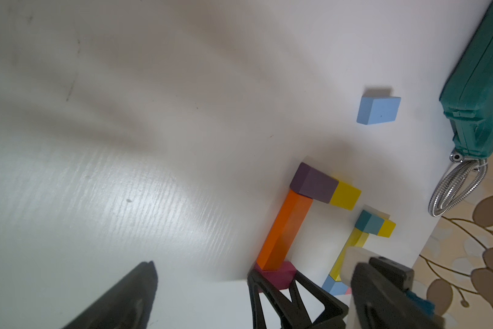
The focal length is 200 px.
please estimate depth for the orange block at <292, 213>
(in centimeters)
around 22.0 centimeters
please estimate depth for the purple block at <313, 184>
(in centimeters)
around 22.0 centimeters
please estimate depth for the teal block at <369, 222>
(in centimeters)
around 32.5 centimeters
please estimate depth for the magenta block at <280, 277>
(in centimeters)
around 24.1 centimeters
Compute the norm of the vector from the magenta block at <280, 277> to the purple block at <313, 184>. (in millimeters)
around 112 millimeters
